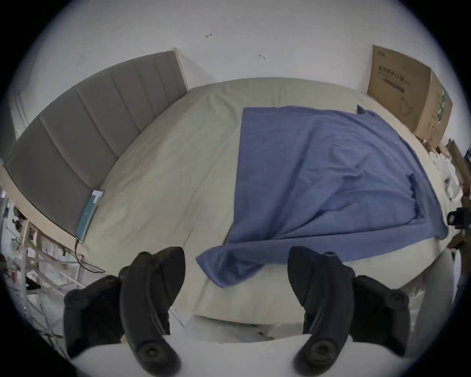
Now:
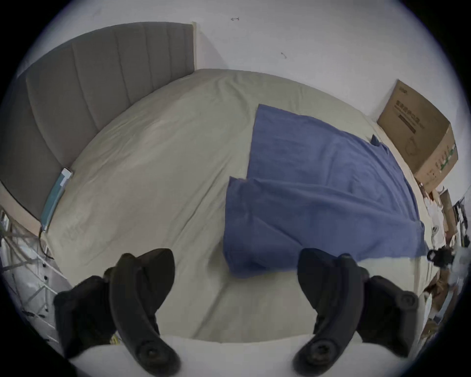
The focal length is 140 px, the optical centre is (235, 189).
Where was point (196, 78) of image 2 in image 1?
[190, 98]
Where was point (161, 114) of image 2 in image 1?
[167, 135]
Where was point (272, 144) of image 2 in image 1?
[257, 137]
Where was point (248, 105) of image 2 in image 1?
[235, 111]
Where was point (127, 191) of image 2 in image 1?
[153, 193]
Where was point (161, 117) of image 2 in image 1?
[168, 137]
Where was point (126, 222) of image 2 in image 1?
[155, 213]
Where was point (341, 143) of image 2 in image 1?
[323, 121]
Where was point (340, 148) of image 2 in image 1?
[322, 125]
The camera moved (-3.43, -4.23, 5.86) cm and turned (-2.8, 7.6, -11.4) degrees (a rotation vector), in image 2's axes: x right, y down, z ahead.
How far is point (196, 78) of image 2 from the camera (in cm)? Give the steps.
Same point in image 1: (190, 98)
Lens distortion: too large to triangulate
Depth by eye ≈ 52.3 cm
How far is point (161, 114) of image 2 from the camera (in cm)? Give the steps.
Same point in image 1: (167, 135)
Lens distortion: too large to triangulate
Depth by eye ≈ 29.6 cm
